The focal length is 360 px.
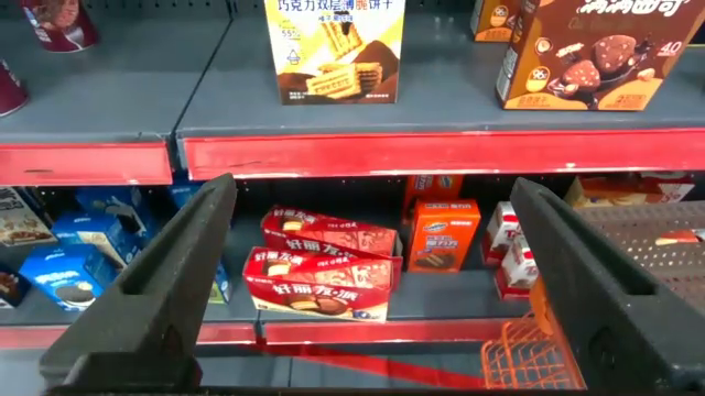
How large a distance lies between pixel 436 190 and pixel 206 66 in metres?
0.46

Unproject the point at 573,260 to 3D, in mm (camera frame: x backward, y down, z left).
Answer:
(-89, 16, -56)

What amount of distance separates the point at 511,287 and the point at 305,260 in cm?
38.8

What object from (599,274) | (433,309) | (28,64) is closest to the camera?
(599,274)

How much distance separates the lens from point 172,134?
334mm

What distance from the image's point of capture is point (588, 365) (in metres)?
0.08

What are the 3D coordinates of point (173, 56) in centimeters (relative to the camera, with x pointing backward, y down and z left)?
(-44.1, -17.2, 21.7)

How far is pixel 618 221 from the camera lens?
39.8 cm

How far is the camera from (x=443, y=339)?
66.2 cm

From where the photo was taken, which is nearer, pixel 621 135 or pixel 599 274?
pixel 599 274

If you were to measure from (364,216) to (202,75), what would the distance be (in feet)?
1.54

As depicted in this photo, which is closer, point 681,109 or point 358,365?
point 681,109

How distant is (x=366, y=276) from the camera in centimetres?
57.5

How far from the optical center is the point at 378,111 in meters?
0.35

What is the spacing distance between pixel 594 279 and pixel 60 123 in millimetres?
436

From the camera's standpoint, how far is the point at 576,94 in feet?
1.16

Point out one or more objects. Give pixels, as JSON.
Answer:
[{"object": "cart", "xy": [527, 354]}]

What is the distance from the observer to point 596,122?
1.149 feet
